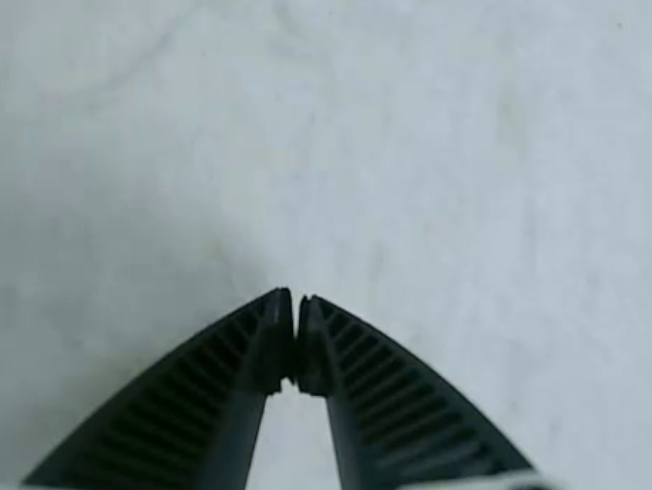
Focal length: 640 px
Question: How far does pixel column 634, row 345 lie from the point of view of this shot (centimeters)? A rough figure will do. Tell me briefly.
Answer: The z-distance from the camera to pixel column 634, row 345 is 19 centimeters.

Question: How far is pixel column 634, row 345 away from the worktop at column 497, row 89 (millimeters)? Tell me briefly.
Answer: From pixel column 634, row 345 to the worktop at column 497, row 89 it is 88 millimeters.

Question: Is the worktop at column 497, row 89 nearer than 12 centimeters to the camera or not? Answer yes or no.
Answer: No

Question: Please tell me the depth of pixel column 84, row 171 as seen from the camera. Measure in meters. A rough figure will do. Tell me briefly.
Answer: In camera coordinates, pixel column 84, row 171 has a depth of 0.14 meters.

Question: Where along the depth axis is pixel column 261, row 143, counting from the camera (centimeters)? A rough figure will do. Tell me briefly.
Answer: Looking through the camera, pixel column 261, row 143 is about 15 centimeters away.

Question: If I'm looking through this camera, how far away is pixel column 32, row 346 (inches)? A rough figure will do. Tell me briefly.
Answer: Pixel column 32, row 346 lies at roughly 5 inches from the camera.

